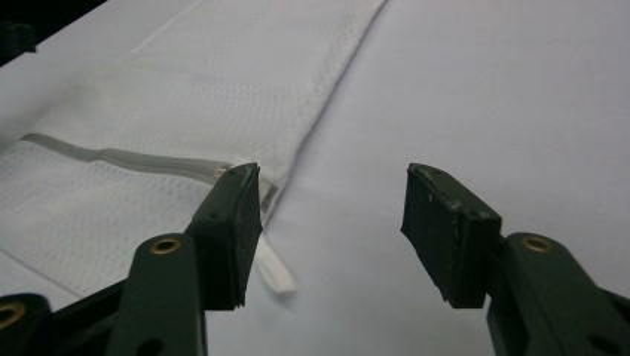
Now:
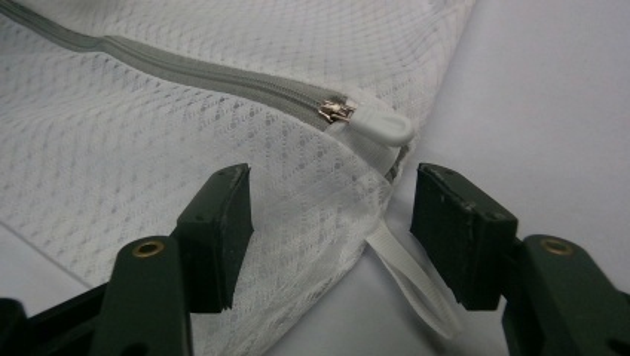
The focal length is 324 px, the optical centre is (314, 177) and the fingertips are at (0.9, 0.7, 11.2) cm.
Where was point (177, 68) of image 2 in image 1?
[143, 163]
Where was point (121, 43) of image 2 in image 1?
[111, 152]
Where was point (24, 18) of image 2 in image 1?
[55, 146]
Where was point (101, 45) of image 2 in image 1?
[100, 155]
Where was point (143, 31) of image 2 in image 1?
[124, 142]
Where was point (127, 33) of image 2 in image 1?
[115, 145]
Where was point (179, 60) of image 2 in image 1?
[144, 157]
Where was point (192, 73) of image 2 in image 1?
[151, 165]
